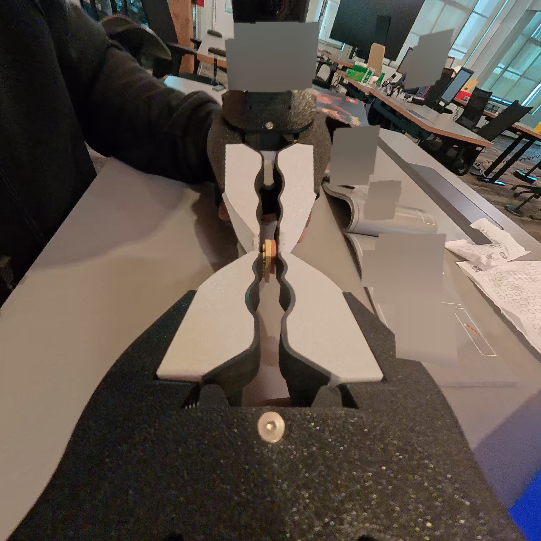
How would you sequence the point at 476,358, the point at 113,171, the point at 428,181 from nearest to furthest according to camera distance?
the point at 476,358 < the point at 113,171 < the point at 428,181

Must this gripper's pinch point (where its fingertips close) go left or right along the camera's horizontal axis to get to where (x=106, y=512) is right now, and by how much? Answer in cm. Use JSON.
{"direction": "left", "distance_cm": 2.7}

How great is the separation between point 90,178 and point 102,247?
121 millimetres

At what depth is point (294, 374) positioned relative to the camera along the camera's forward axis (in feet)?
0.238

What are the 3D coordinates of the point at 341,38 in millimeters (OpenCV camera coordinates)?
(1455, -4752, 4642)

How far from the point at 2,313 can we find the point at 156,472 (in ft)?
0.641

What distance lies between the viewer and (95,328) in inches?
6.37

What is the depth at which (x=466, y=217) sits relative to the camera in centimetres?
44.3

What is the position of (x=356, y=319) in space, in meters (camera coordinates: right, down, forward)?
(0.031, 0.018, 0.082)

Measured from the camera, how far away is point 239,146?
0.551 ft

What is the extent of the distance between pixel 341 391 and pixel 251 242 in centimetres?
10.7

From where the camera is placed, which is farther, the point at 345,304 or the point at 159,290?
the point at 159,290

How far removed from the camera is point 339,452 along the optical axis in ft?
0.151

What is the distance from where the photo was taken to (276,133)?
0.172m

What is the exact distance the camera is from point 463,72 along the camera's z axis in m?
2.453

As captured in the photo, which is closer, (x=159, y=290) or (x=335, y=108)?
(x=159, y=290)

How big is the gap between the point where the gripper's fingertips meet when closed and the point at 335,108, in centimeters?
46.0

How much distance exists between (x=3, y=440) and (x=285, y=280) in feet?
0.546

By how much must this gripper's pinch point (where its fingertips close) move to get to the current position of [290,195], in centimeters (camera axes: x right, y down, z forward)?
(1.4, -4.2, 1.2)

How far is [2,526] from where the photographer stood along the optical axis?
0.328 ft

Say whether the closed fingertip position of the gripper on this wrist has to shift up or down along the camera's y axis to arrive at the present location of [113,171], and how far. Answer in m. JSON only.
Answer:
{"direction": "up", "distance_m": 0.114}

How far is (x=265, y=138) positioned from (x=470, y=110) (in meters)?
5.267

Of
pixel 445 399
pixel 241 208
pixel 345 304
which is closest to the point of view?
pixel 445 399

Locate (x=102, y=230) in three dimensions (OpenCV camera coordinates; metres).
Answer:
(-0.163, -0.039, 0.220)

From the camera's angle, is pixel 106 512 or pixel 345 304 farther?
pixel 345 304

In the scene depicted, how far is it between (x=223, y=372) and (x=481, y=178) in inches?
215.39

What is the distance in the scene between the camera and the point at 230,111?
0.171 metres
